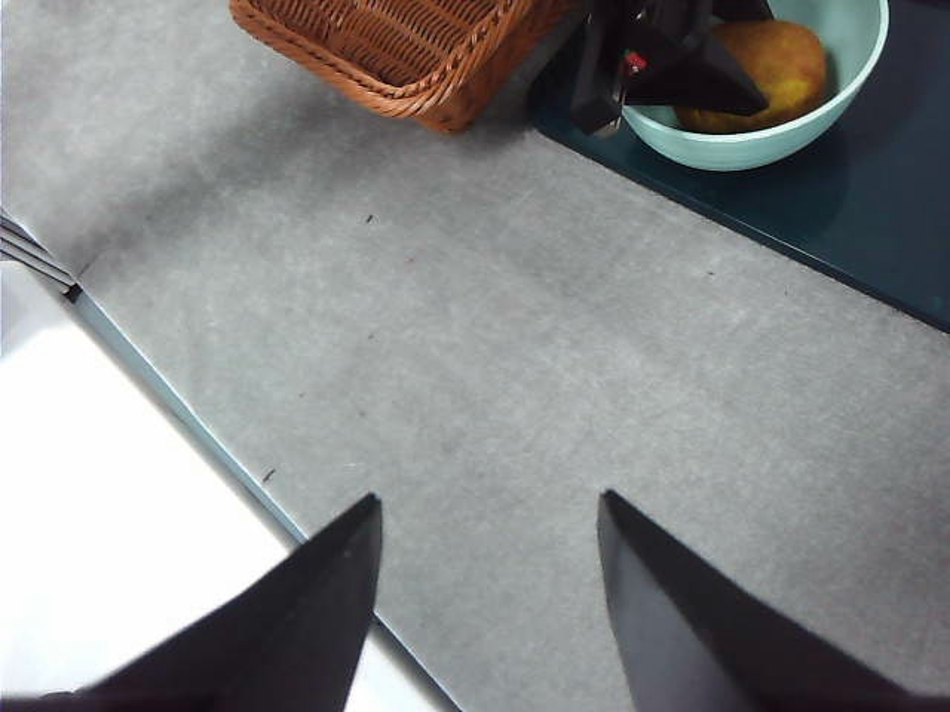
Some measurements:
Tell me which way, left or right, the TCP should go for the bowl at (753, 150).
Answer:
Right.
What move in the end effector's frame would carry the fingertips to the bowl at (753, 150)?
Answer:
11.5 cm right, then 4.9 cm up, then 20.0 cm forward.
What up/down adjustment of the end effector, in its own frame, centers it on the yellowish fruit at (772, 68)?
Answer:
8.2 cm up.
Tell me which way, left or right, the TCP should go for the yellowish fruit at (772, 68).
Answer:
Right.
